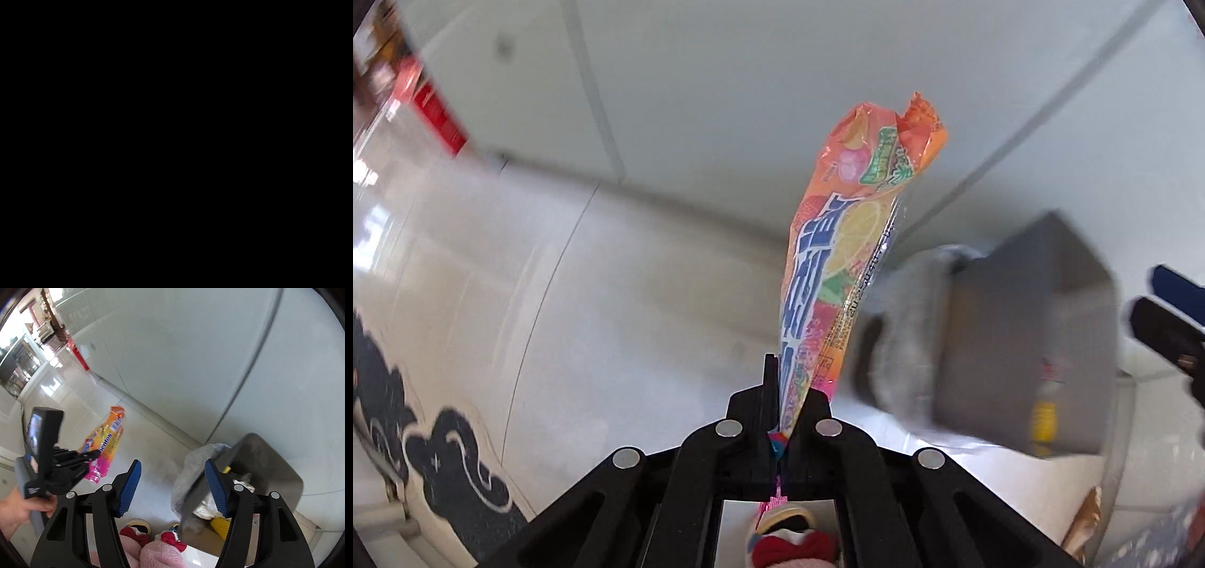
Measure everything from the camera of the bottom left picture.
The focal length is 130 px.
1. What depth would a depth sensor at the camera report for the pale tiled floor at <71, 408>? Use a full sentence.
The camera sees the pale tiled floor at <71, 408> at a depth of 620mm.
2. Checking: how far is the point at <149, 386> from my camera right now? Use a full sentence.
The point at <149, 386> appears at a camera distance of 338mm.
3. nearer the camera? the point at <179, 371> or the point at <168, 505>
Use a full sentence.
Comparing the point at <179, 371> with the point at <168, 505>, the nearer to the camera is the point at <179, 371>.
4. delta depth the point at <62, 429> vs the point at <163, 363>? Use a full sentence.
The depth of the point at <62, 429> minus the depth of the point at <163, 363> comes out to 353mm.
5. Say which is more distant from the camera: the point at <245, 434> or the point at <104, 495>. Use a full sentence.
When the point at <245, 434> and the point at <104, 495> are compared by camera distance, the farther is the point at <245, 434>.
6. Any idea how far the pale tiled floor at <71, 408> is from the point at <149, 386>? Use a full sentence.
Taking depth into account, the pale tiled floor at <71, 408> and the point at <149, 386> are 613mm apart.
